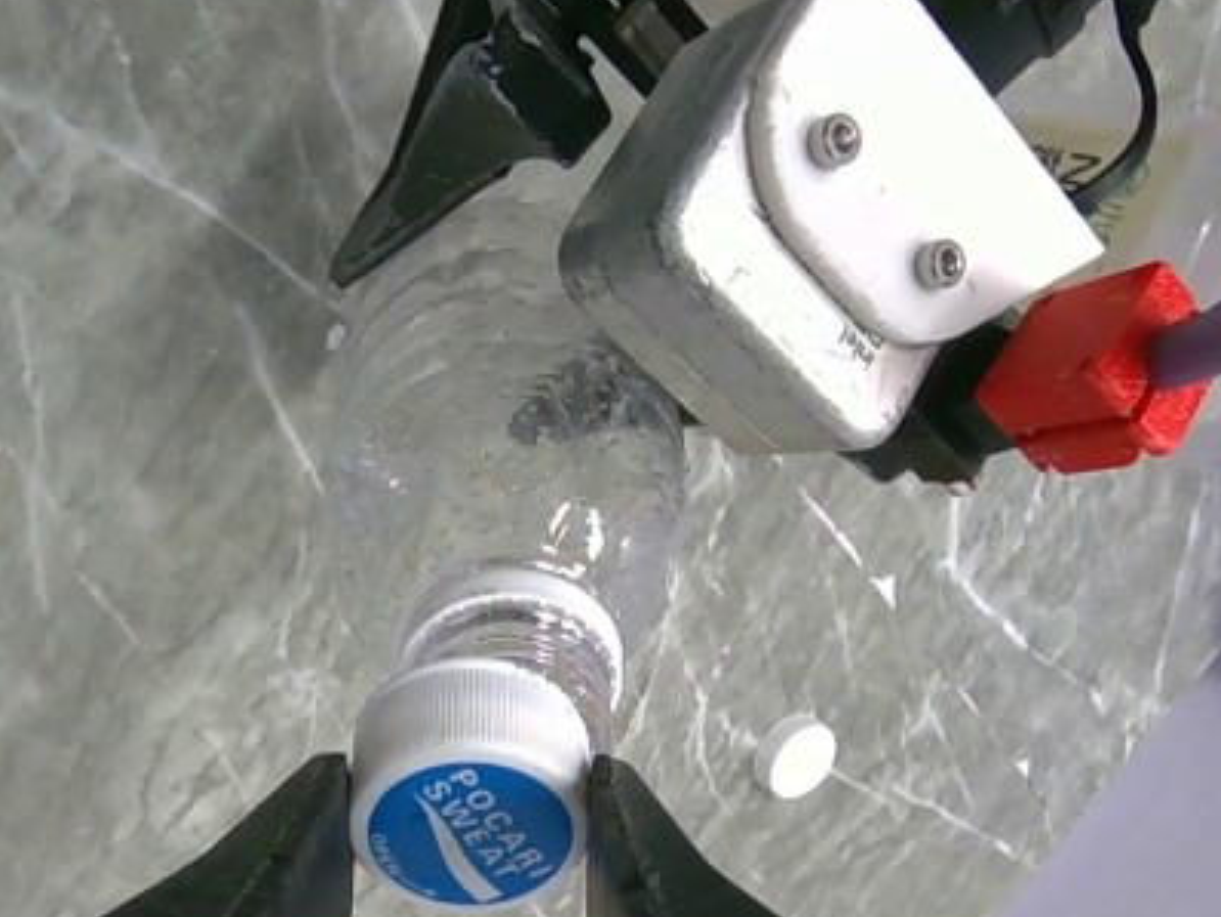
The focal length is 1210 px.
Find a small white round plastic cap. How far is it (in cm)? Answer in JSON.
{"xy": [470, 749], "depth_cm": 13.5}
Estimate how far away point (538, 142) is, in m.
0.183
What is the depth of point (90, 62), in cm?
30.6
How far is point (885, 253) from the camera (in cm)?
13.5
